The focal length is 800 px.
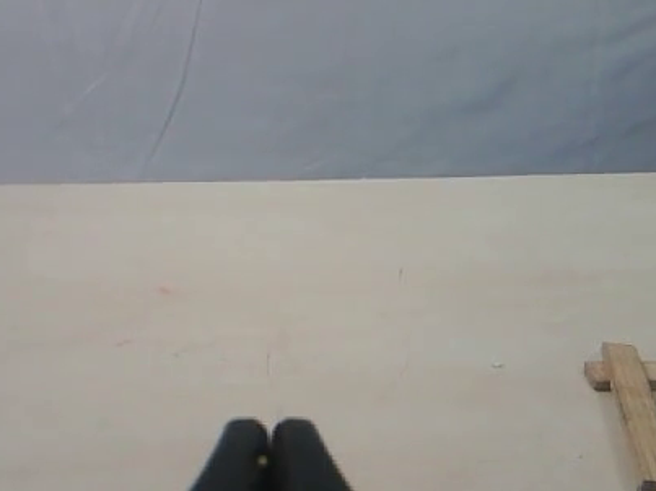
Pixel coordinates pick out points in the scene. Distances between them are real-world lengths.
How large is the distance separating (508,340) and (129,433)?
232 mm

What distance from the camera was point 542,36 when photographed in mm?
829

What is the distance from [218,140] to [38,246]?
0.28 m

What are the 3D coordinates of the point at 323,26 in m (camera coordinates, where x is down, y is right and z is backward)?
(-0.214, -0.005, -0.791)

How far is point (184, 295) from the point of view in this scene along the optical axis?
518 millimetres

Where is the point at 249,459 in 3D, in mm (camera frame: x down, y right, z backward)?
(27, -10, -99)

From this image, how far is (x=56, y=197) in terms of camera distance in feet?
2.10

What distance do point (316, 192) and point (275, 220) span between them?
63 mm

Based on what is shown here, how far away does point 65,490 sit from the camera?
0.36 metres

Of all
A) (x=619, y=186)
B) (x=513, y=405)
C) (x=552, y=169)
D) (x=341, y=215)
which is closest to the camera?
(x=513, y=405)

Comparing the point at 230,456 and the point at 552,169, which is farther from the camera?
the point at 552,169

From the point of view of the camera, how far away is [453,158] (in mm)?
861

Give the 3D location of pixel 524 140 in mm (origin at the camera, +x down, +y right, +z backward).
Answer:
(-110, 205, -866)

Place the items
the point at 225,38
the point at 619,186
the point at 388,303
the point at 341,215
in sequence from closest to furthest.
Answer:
1. the point at 388,303
2. the point at 341,215
3. the point at 619,186
4. the point at 225,38

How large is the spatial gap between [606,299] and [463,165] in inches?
13.76

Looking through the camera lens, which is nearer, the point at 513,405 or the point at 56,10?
the point at 513,405

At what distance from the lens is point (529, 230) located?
2.048 feet

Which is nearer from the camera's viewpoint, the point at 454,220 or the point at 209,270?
the point at 209,270

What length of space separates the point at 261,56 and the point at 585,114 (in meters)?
0.34

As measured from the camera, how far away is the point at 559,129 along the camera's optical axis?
0.87m

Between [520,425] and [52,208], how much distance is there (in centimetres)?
39.4

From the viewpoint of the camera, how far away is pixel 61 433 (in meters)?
0.40

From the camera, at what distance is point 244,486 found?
9.2 cm
